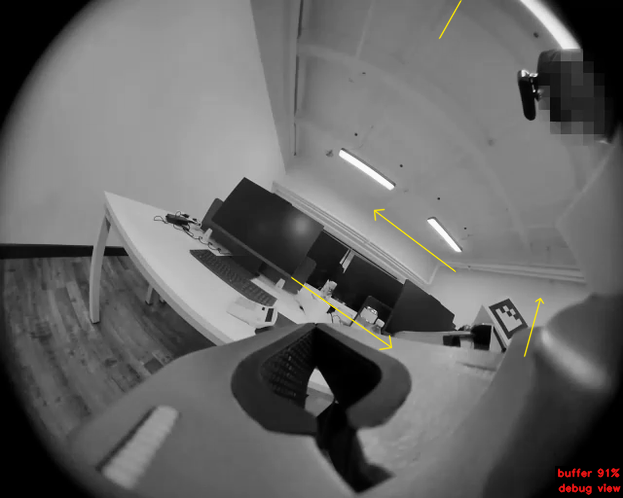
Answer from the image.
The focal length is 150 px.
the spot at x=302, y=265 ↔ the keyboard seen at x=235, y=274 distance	0.39 m
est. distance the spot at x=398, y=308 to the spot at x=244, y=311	0.72 m
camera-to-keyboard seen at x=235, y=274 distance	0.59 m
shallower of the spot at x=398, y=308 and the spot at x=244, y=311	the spot at x=244, y=311
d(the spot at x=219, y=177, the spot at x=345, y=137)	2.42 m
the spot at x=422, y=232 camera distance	3.28 m
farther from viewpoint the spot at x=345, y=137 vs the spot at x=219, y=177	the spot at x=345, y=137
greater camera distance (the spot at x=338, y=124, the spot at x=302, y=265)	the spot at x=338, y=124
